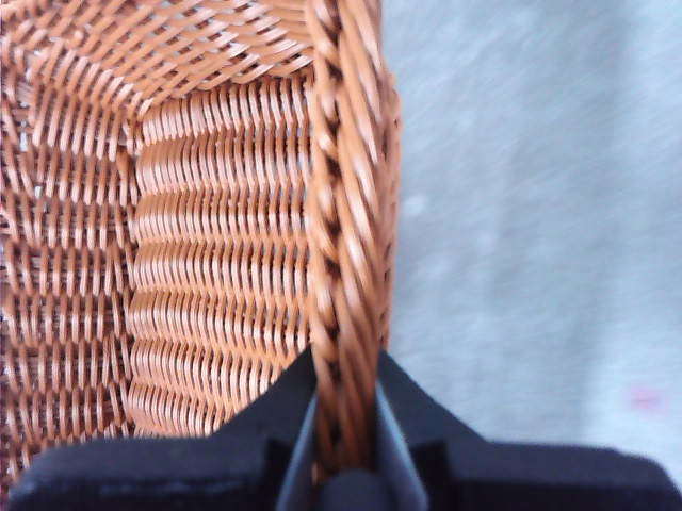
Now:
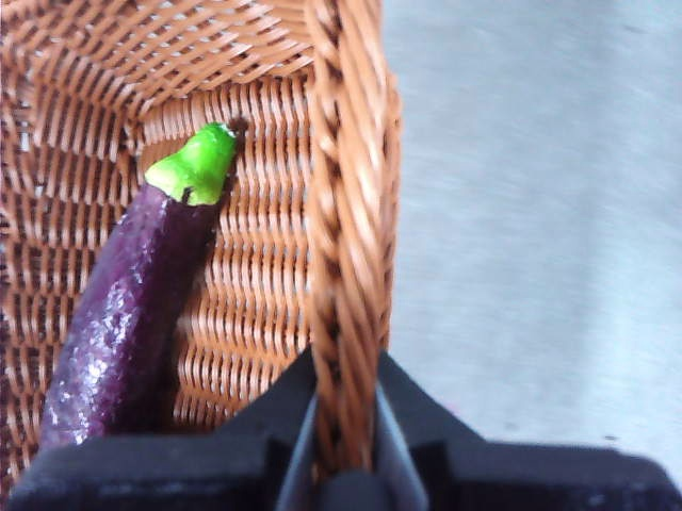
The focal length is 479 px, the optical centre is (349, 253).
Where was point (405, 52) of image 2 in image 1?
out of view
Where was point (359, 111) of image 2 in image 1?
moved
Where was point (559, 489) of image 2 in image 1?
on the gripper
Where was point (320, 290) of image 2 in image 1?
moved
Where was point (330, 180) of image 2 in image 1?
moved
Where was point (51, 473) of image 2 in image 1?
on the gripper
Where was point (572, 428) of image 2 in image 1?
out of view
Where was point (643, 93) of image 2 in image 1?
out of view
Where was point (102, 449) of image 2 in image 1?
on the gripper
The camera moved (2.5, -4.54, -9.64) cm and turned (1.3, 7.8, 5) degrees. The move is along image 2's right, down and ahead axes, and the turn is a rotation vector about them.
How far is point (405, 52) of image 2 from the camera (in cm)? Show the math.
Same point in image 1: out of view, so can't triangulate
Depth ~ 34.2 cm
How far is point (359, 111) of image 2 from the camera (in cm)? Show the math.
Same point in image 1: it moved, so can't triangulate
Depth ~ 9.8 cm
